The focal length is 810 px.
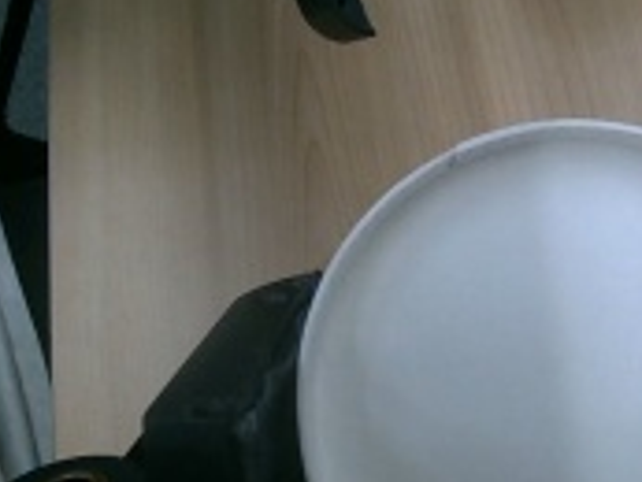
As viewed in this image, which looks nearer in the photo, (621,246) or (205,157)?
(621,246)

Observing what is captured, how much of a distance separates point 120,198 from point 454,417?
0.34 m

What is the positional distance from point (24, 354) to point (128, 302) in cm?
6.2

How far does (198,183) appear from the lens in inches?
15.25

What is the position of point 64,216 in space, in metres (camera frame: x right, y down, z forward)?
(-0.112, -0.010, 0.398)

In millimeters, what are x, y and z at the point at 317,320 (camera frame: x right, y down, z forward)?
(0, 8, 78)

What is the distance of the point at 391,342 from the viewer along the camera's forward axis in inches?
3.08

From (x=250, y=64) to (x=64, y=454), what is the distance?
0.19 metres

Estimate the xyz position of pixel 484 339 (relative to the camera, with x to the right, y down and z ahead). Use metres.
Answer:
(0.016, 0.009, 0.076)

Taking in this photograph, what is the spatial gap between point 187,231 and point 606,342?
0.32 metres

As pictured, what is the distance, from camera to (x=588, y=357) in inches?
2.86

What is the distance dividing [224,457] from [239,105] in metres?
0.34

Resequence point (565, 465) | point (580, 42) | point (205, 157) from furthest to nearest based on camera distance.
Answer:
point (205, 157) → point (580, 42) → point (565, 465)

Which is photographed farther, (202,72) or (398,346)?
(202,72)

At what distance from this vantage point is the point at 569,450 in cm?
7.2

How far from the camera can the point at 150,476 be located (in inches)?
2.74

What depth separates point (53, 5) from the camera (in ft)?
1.46

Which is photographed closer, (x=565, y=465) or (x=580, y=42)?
(x=565, y=465)

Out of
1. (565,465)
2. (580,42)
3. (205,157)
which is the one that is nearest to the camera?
(565,465)

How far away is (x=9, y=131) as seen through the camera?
19.42 inches

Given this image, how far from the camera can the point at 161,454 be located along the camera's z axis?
0.07 m

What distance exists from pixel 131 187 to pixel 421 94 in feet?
0.46

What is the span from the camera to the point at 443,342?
77mm
